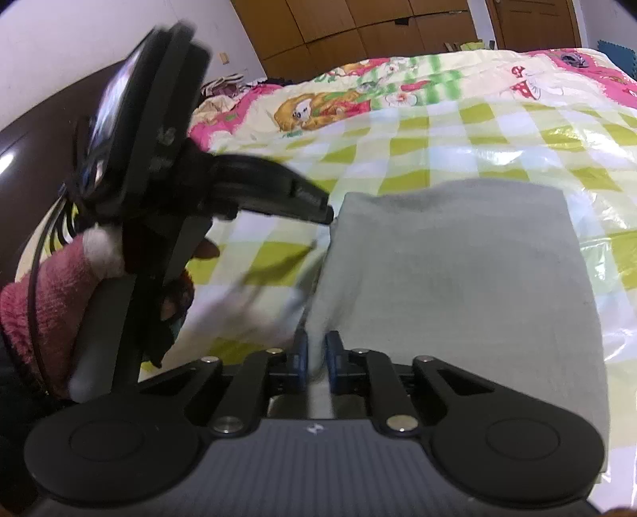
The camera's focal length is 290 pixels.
the pants @ (457,278) camera depth (m) = 0.175
the checked sheet @ (418,139) camera range (m) = 0.369
the spot at (194,137) observed depth (m) = 0.872
dist the checked sheet @ (418,139) to the pants @ (457,278) (m) = 0.274
closer one (the spot at (460,320), the spot at (473,213)) = spot at (460,320)
farther from viewpoint the spot at (231,238) vs the spot at (267,330) = spot at (231,238)
